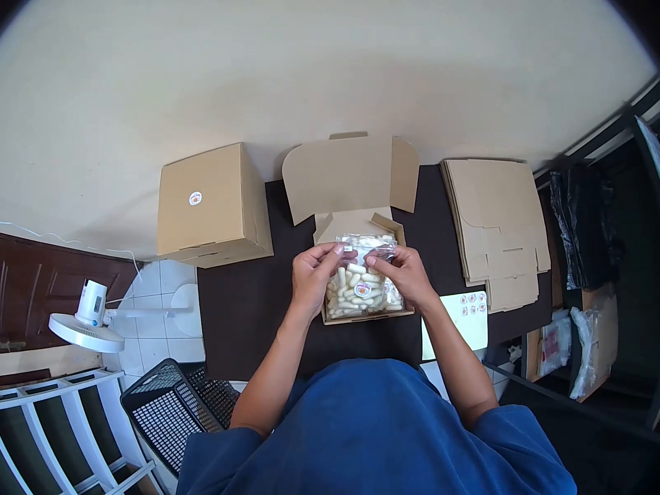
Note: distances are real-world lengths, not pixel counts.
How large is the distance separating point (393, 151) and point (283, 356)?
1.587 ft

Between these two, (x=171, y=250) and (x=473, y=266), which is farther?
(x=473, y=266)

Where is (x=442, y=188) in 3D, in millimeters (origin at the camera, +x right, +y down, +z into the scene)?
(320, -171, 658)

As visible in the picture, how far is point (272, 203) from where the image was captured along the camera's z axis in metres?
0.657

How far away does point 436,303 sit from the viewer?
37.8 centimetres

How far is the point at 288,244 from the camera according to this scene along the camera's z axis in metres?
0.638

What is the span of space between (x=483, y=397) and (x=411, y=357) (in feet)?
0.968

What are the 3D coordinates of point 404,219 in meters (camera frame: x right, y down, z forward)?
(0.198, -0.075, 0.653)

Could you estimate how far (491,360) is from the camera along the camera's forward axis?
1.127 metres

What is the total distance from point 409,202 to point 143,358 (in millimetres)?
1785

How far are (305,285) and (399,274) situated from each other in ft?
0.483

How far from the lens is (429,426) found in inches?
9.04

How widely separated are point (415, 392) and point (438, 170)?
58.8 centimetres

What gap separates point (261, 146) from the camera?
50.9cm

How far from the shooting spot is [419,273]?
38.9 cm

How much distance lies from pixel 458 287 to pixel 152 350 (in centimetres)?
172.2

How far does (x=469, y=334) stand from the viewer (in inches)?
23.13

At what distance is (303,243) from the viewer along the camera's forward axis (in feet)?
2.084

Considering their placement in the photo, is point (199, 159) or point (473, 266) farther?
point (473, 266)

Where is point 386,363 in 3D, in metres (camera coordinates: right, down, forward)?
(0.103, 0.206, 0.412)
